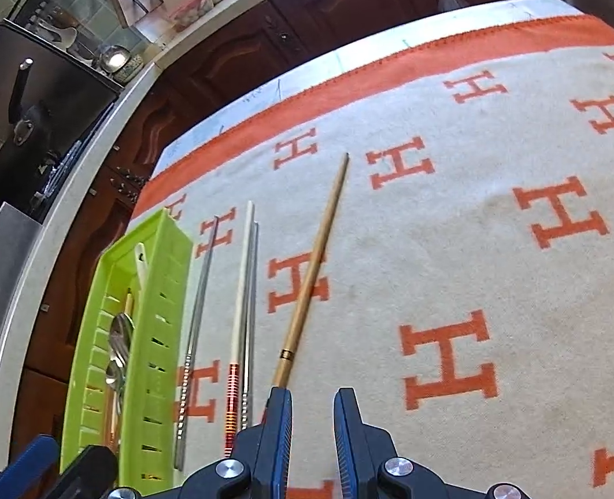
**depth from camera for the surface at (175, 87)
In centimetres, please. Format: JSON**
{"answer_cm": 89.0}

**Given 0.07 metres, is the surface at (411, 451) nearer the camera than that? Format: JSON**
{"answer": false}

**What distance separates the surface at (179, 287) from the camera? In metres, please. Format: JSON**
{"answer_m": 0.296}

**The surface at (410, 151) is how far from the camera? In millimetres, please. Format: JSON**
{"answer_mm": 251}

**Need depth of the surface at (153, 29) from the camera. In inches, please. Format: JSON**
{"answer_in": 36.9}

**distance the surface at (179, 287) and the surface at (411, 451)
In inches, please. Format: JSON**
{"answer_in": 9.2}

